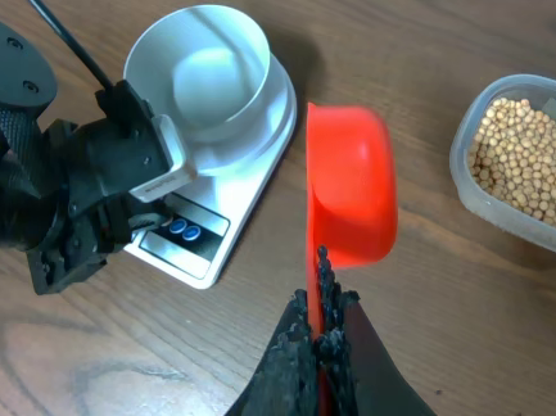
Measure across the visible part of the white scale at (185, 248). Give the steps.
Real size ≈ 18.8 cm
Edges: (164, 272), (295, 100)
Size in pixels = √((295 − 164)² + (272 − 100)²) = 216 px
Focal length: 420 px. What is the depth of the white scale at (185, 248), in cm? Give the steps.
Depth = focal length × real size ÷ size in pixels = 420 × 18.8 ÷ 216 = 36.6 cm
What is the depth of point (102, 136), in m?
0.248
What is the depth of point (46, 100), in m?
0.187
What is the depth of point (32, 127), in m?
0.188
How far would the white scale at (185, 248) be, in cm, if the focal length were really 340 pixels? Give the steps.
Depth = focal length × real size ÷ size in pixels = 340 × 18.8 ÷ 216 = 29.6 cm
